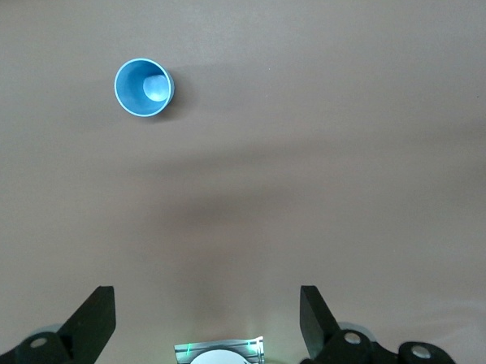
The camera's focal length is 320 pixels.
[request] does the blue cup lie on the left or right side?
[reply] left
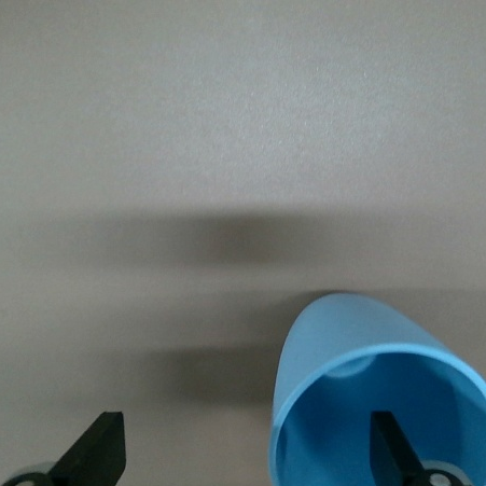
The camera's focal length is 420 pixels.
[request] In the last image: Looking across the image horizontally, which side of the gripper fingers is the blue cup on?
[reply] right
